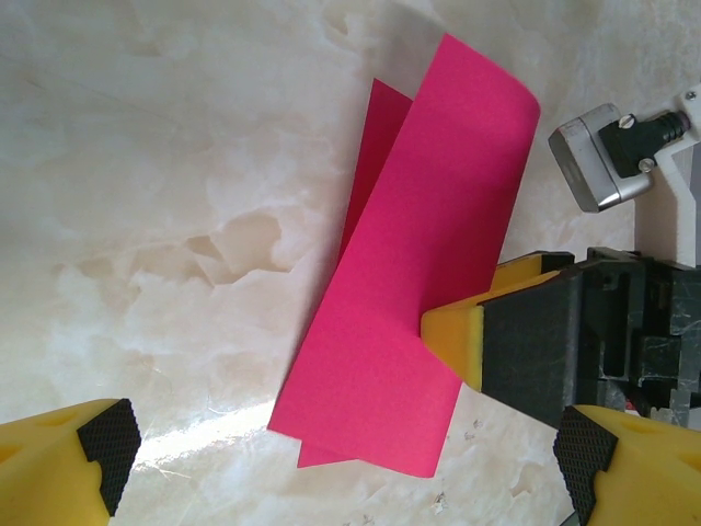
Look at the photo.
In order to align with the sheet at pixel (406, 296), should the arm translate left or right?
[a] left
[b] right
b
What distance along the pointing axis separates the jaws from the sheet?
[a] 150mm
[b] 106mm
b
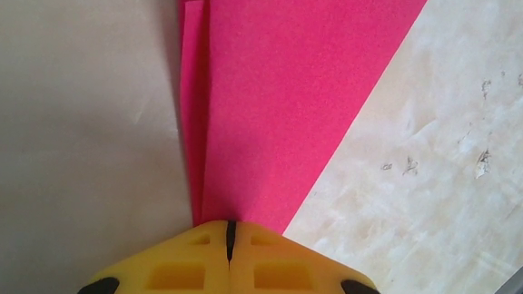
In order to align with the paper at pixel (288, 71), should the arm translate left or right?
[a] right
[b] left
a
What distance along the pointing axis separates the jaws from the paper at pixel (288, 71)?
15mm
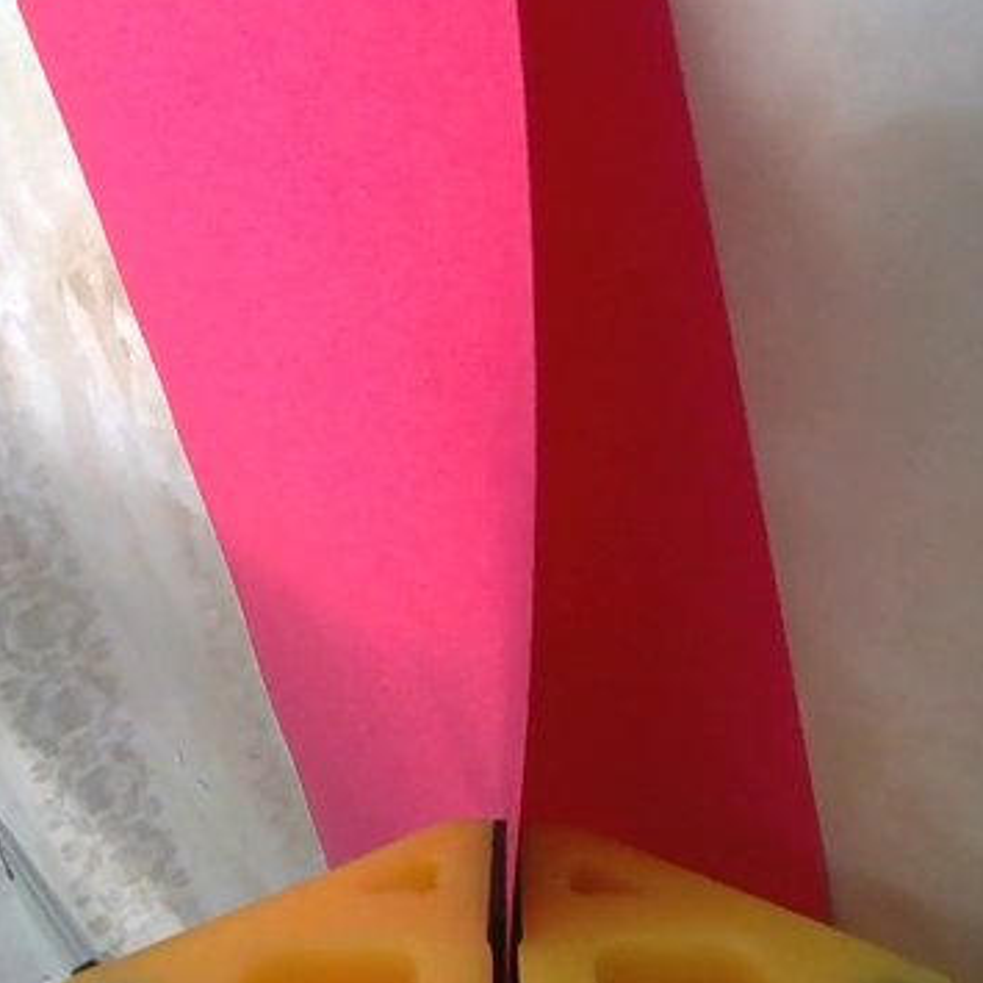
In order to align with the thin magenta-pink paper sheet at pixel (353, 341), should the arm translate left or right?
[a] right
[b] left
b
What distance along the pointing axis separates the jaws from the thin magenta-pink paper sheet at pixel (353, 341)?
28mm
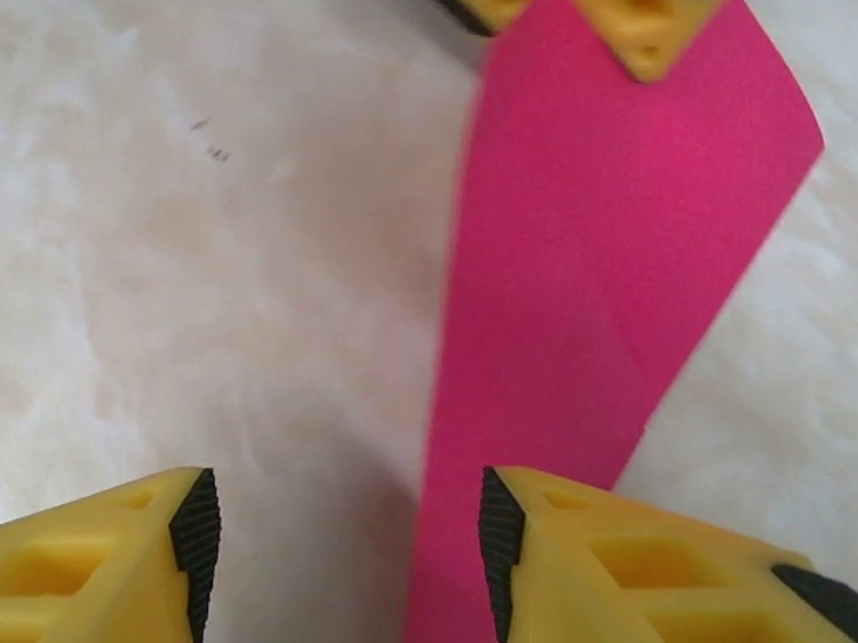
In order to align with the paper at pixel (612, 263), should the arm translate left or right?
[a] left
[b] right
b
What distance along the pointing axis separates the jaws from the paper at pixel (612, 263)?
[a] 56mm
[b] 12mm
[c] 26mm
a
